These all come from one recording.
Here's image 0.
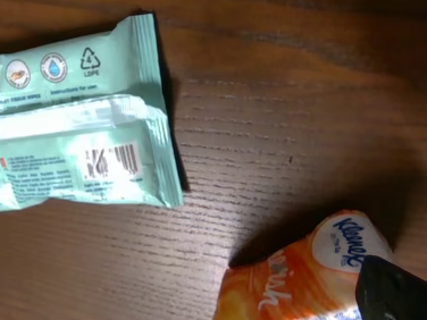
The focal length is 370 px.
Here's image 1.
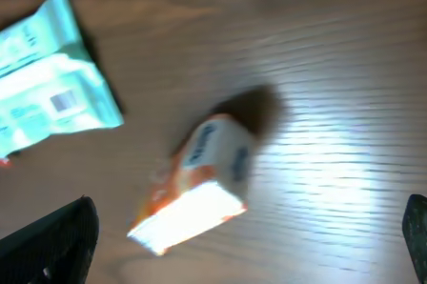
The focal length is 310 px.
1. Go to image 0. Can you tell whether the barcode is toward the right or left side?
Left.
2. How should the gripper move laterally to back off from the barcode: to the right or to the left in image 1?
Right.
